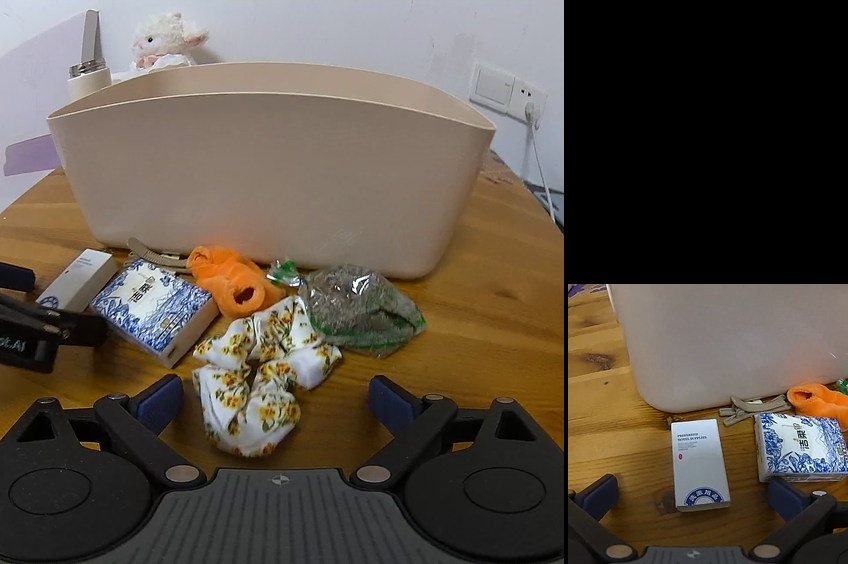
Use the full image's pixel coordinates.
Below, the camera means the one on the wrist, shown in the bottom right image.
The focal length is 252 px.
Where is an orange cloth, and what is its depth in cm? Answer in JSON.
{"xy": [827, 402], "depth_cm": 17.8}
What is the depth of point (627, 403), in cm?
20.1
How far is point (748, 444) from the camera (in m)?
0.18
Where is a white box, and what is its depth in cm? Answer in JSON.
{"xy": [699, 464], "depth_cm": 15.1}
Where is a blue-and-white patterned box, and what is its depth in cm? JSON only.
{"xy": [801, 447], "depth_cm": 15.1}
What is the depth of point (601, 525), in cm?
7.2
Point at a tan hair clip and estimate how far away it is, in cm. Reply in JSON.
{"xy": [747, 409], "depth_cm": 18.6}
